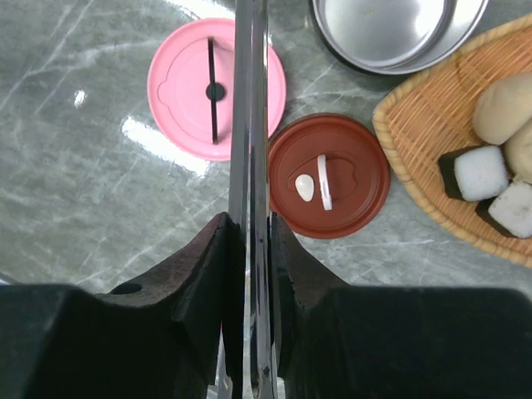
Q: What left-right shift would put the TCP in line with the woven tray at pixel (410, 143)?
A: Right 0.130 m.
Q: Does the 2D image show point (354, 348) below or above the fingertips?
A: Below.
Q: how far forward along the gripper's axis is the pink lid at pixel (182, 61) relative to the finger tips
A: Approximately 0.194 m.
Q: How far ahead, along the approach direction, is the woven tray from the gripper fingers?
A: Approximately 0.135 m.
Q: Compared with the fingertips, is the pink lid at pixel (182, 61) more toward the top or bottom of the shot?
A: Top.
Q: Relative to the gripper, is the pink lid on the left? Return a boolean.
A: True
